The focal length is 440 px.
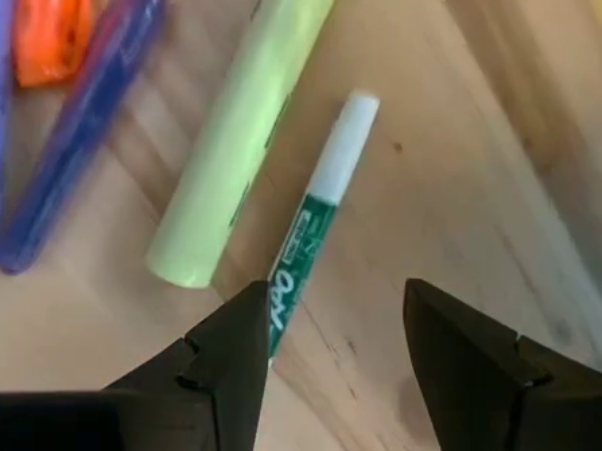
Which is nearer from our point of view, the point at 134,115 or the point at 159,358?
the point at 159,358

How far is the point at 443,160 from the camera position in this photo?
0.410 ft

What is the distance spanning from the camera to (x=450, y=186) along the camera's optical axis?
12.6 cm

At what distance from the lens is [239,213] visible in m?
0.126

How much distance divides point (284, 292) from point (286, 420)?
0.155 ft

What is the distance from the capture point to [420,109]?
0.122 meters

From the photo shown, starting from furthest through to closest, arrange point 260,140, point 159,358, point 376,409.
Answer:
point 376,409 → point 260,140 → point 159,358

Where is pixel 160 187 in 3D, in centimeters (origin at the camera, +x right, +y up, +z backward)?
(-4.0, 1.1, -12.4)

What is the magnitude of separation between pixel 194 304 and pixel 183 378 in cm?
7.2

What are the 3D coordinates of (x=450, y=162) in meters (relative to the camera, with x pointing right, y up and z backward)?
(0.042, 0.018, -0.125)

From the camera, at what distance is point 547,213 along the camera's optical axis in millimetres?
128

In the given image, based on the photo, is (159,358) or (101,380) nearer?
(159,358)

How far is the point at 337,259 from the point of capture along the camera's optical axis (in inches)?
5.12

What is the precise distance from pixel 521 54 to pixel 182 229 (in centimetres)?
10.2

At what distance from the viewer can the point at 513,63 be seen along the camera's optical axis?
0.119 m

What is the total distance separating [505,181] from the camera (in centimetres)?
12.6

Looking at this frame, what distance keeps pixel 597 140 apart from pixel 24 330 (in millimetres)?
177

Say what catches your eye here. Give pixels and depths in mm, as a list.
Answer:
- green pen (313, 243): 121 mm
